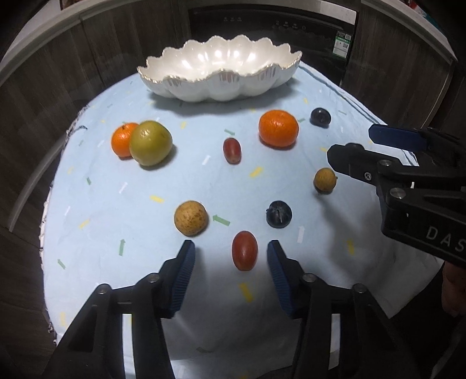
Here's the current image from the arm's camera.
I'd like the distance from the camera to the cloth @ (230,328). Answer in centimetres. That's 10.6 centimetres.
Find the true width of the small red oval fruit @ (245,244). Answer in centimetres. About 1.8 centimetres across.
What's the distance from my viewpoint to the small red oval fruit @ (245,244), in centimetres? Looks like 12.4 centimetres.
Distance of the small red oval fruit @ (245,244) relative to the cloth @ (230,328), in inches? Roughly 2.6 inches in a straight line.
